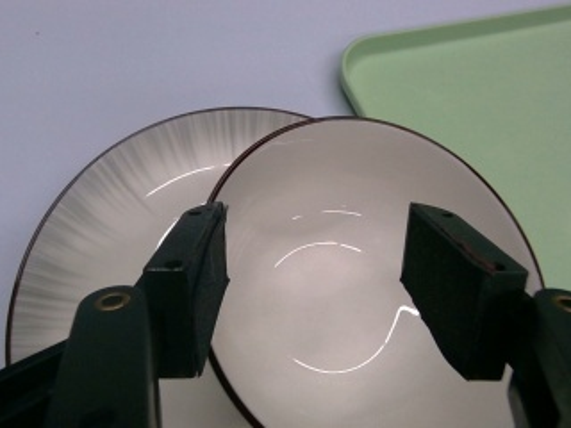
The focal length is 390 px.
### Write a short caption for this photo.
Gripper over two dark-rimmed dishes

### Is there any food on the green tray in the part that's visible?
No, it looks empty

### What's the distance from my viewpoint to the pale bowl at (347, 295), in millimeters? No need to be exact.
180 millimeters

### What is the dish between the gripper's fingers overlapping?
Another dark-rimmed dish

